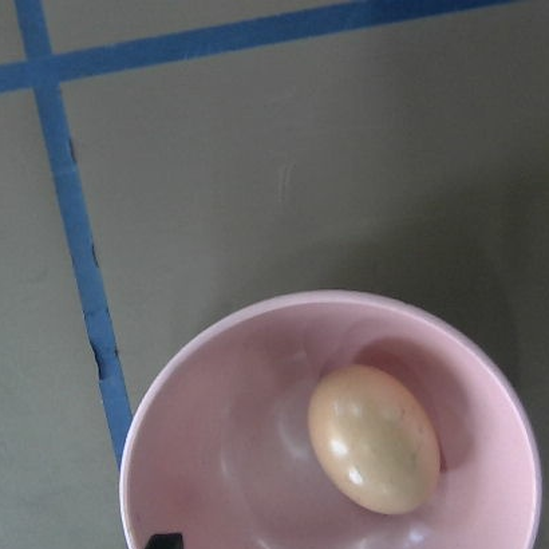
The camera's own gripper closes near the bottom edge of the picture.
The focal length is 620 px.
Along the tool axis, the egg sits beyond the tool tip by 5 cm.
